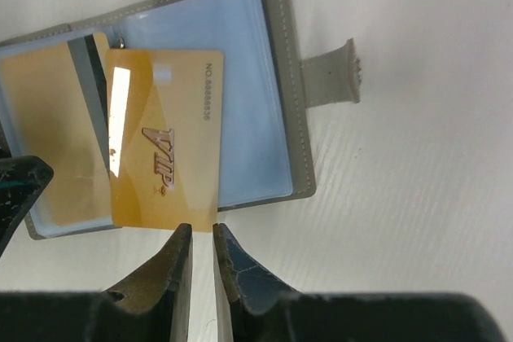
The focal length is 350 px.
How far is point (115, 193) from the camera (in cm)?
17.5
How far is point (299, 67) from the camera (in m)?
0.16
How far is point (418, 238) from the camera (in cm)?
17.1
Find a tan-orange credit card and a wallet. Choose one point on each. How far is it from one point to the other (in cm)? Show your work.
Tan-orange credit card: pixel (164, 83), depth ≈ 15.9 cm
Wallet: pixel (234, 24), depth ≈ 15.0 cm
Gap across the image ≈ 3.8 cm
Depth gap = 15.9 - 15.0 = 0.9 cm
Straight-line distance = sqrt(gap across the image^2 + depth gap^2) = sqrt(3.8^2 + 0.9^2) = 3.9 cm
